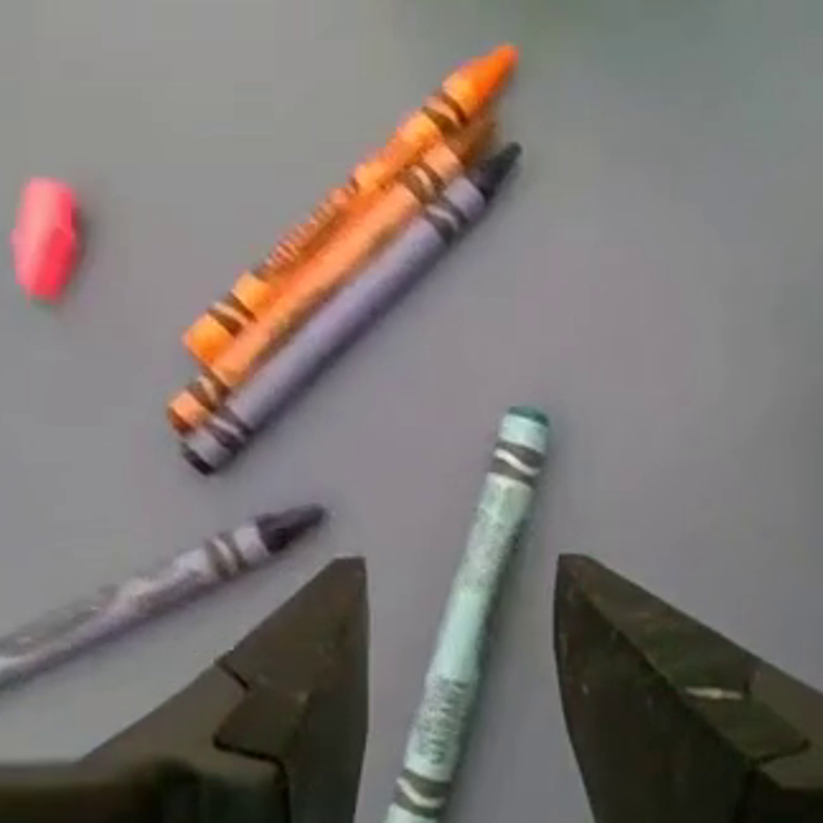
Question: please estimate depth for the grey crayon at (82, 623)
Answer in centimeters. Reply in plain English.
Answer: Seen from the camera, the grey crayon at (82, 623) lies at a depth of 16.9 cm.

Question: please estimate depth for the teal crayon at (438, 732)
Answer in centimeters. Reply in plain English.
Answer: Seen from the camera, the teal crayon at (438, 732) lies at a depth of 14.7 cm.

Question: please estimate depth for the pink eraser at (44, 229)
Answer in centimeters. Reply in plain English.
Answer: Seen from the camera, the pink eraser at (44, 229) lies at a depth of 18.1 cm.

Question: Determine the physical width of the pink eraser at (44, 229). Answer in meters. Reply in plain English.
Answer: In reality, the pink eraser at (44, 229) is 0.014 m wide.

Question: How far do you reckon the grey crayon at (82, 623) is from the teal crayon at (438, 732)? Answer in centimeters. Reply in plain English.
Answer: The vector from the grey crayon at (82, 623) to the teal crayon at (438, 732) has a length of 7.7 cm.

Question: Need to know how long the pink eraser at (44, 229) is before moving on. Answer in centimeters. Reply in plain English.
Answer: In real life, the pink eraser at (44, 229) is about 2.7 cm long.

